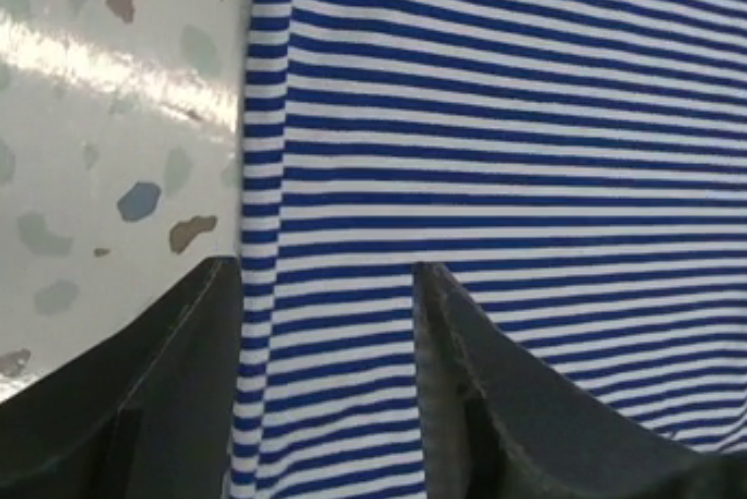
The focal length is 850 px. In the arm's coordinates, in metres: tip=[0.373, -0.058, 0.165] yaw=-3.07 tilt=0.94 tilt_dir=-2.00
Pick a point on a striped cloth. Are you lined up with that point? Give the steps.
Striped cloth: pixel (543, 46)
Spot straight below the gripper: (78, 189)
Error right in the picture ~ 0.208 m
Error up in the picture ~ 0.054 m
Picture right, in the arm's axes = (cos(yaw), sin(yaw)) = (cos(-3.07), sin(-3.07)) = (-0.997, -0.072)
Picture up, in the arm's axes = (-sin(yaw), cos(yaw)) = (0.072, -0.997)
Move = error right * picture right + error up * picture up = 0.208 * (-0.997, -0.072) + 0.054 * (0.072, -0.997) = (-0.203, -0.069) m
Goal = tip + move = (0.373, -0.058) + (-0.203, -0.069) = (0.170, -0.127) m
Length of the move = sqrt((-0.203)**2 + (-0.069)**2) = 0.214 m
Lined up (within 0.02 m)? 0.214 >= 0.02, so no
